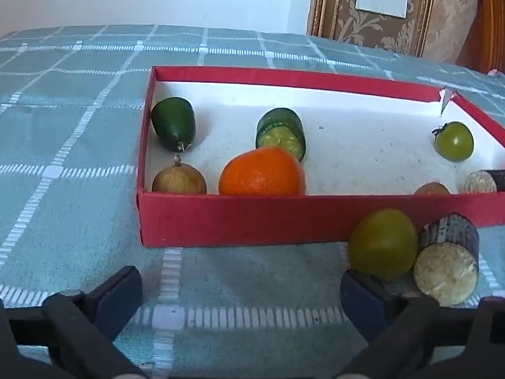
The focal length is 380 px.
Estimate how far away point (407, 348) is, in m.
0.071
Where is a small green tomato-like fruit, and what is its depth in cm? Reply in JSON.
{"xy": [453, 140], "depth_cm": 28.7}
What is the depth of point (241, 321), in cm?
15.3
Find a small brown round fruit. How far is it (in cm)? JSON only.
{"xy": [179, 180], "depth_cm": 18.9}
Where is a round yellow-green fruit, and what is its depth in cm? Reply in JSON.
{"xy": [382, 242], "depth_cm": 16.7}
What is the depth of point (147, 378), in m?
0.063
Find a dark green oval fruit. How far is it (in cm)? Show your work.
Position in the image: (173, 122)
Opposite edges: (156, 133), (194, 115)
Apparent size = √((194 − 156)² + (133 − 115)²) = 42 px
True size ≈ 2.9 cm
Distance = focal length × true size ÷ apparent size = 380 × 2.9 ÷ 42 = 26.2 cm
